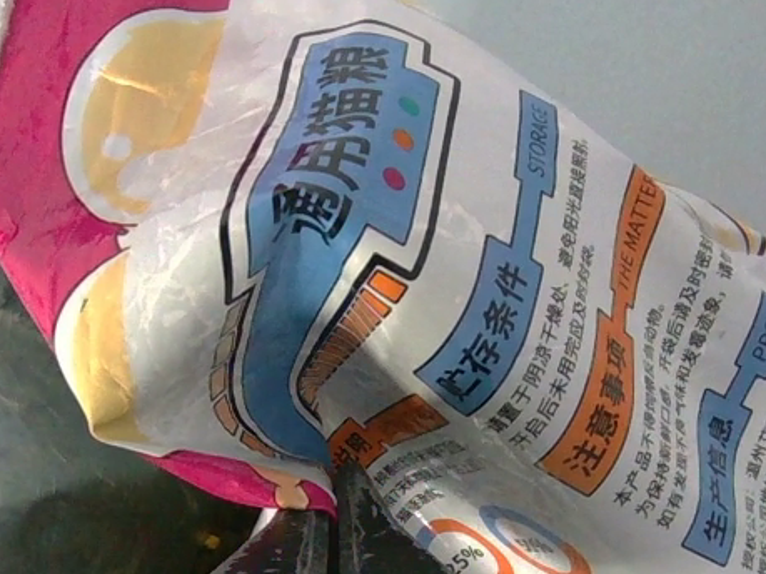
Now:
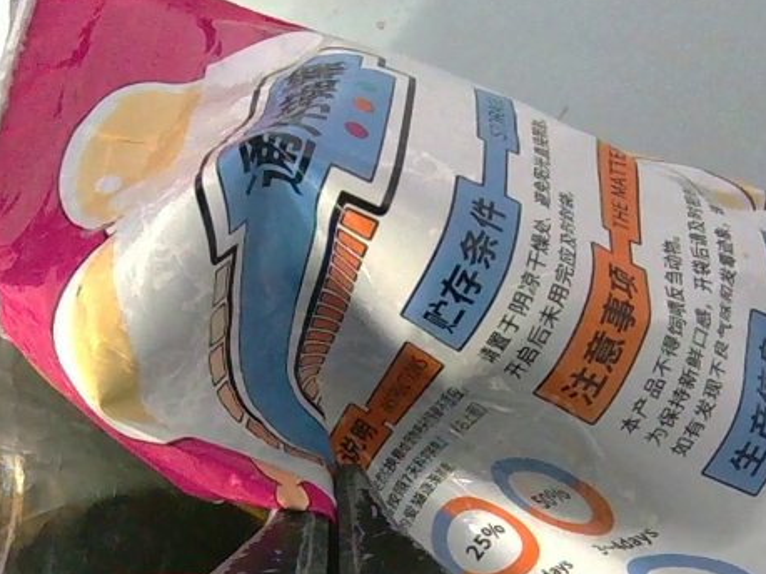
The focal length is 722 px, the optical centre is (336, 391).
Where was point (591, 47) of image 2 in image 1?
[565, 102]
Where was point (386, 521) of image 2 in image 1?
on the gripper
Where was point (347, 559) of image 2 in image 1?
on the gripper
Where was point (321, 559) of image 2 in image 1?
on the gripper
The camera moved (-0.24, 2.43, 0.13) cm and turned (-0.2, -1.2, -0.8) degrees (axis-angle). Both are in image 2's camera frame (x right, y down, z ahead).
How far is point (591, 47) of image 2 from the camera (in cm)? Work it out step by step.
Match in image 1: (565, 102)
Lens distortion: small
With the camera's turn undone = (565, 102) rotated by (0.2, 1.2, 0.8) degrees = (586, 100)
Disparity in y = 100 − 47 = 53 px
Pixels from centre = 100 − 391 = -291 px
Depth = (focal length × move down − pixels from centre × move ahead) / disparity = (722 × 2.43 − (-291) × 0.13) / 53 = (1754.46 − (-37.83)) / 53 = 1792.29 / 53 = 33.8 cm
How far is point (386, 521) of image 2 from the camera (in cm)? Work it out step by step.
Match in image 1: it moves with the camera, so can't triangulate
Estimated depth ≈ 10.8 cm
